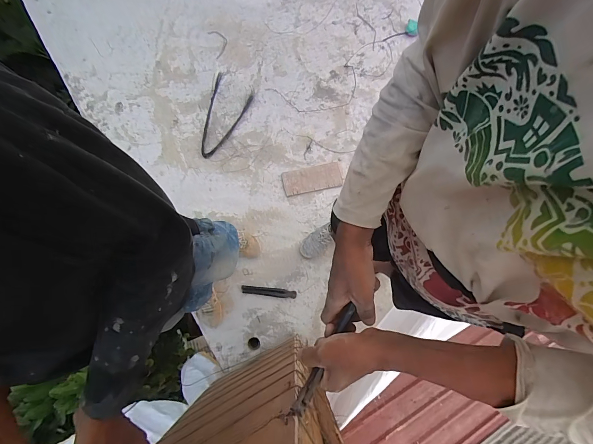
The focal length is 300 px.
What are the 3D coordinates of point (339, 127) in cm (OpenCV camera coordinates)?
(22.4, -49.3, 157.8)

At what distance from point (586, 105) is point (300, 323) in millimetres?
1292

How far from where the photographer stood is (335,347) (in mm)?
388

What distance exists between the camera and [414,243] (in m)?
0.476

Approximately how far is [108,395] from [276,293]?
1019 mm

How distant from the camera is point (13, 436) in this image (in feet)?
1.356

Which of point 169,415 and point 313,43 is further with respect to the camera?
point 313,43

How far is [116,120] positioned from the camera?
5.103 ft

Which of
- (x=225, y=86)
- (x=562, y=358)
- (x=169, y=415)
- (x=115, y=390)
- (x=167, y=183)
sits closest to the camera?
(x=562, y=358)

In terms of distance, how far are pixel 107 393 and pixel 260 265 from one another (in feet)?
3.402

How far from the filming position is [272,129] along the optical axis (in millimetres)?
1558

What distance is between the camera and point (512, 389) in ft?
1.043

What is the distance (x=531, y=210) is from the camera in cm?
25.0

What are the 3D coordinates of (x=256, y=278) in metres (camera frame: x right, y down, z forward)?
(-0.185, 0.260, 1.394)

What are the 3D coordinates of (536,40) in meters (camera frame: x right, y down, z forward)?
(0.175, -0.132, 0.221)

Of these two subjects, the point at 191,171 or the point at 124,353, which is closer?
the point at 124,353

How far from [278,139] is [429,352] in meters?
1.337

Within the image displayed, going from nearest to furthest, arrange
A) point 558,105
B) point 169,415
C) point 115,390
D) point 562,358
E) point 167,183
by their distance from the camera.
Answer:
point 558,105 < point 562,358 < point 115,390 < point 169,415 < point 167,183

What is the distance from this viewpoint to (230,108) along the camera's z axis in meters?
1.604

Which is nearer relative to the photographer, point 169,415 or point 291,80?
point 169,415

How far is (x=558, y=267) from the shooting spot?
24.6cm

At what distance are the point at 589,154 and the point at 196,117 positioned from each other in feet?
5.368

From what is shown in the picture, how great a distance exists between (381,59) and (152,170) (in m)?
1.355
